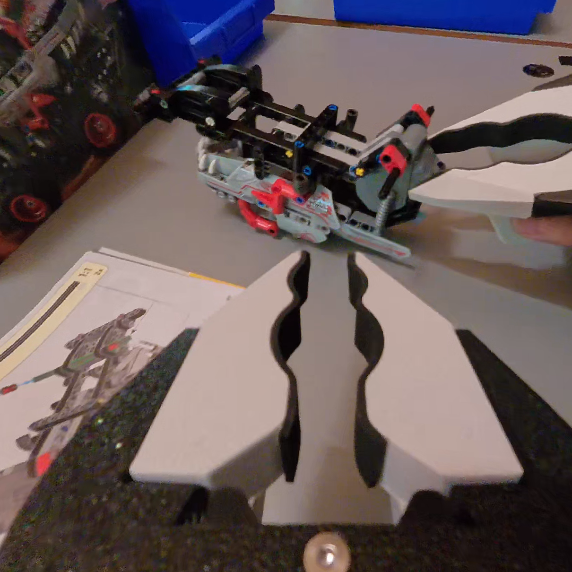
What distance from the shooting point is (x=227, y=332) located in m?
0.098

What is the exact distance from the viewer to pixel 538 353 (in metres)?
0.205

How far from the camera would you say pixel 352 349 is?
0.731ft

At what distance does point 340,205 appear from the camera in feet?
0.805

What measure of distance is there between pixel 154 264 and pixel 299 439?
0.558 ft

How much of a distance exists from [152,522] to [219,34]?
0.481m

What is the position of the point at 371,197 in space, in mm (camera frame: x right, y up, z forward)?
(55, 53, 226)

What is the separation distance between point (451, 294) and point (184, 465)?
0.707 feet

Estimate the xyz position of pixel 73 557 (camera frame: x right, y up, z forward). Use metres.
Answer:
(-0.029, -0.038, 0.057)

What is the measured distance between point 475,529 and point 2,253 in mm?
342

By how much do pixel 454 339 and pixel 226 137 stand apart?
0.200m

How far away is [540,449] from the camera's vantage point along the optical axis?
6.2 centimetres

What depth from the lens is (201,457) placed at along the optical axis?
6.8cm

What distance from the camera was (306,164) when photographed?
0.227m

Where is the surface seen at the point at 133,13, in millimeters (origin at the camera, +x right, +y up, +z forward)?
(-133, 247, 373)

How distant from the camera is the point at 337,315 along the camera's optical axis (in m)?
0.240

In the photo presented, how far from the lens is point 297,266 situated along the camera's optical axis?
0.409 ft
